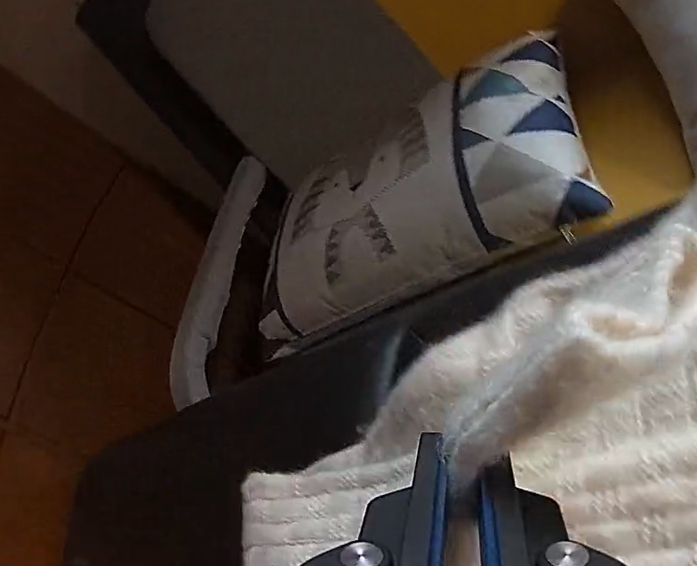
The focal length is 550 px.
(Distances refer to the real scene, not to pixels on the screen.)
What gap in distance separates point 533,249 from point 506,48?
29.0cm

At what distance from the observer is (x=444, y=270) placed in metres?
0.580

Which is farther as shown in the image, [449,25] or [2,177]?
[2,177]

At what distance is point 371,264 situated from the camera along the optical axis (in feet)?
2.067

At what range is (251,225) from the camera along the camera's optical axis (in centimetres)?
89.2

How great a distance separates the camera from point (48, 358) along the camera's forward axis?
3.420ft

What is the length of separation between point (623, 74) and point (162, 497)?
729 mm

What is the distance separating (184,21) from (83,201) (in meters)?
0.598

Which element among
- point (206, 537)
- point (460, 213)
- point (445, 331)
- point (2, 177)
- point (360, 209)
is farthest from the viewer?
point (2, 177)

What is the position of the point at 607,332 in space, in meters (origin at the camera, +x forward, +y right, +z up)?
(0.103, 0.053, -0.010)

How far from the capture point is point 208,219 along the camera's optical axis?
1.490m

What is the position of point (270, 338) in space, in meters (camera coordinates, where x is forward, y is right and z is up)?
(0.774, -0.112, -0.078)

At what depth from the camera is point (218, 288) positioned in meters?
0.807

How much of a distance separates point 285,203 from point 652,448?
74.3 cm

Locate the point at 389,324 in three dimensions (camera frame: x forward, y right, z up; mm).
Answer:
(373, 28, -29)

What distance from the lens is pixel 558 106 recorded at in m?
0.553

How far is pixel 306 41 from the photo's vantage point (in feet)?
2.485

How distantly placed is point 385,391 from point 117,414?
96.6 cm

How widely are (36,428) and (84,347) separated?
21.7 centimetres

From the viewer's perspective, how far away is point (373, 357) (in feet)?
1.196

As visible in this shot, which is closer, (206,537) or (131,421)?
(206,537)

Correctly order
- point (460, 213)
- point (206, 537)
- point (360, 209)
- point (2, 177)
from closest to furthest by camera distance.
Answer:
point (206, 537)
point (460, 213)
point (360, 209)
point (2, 177)
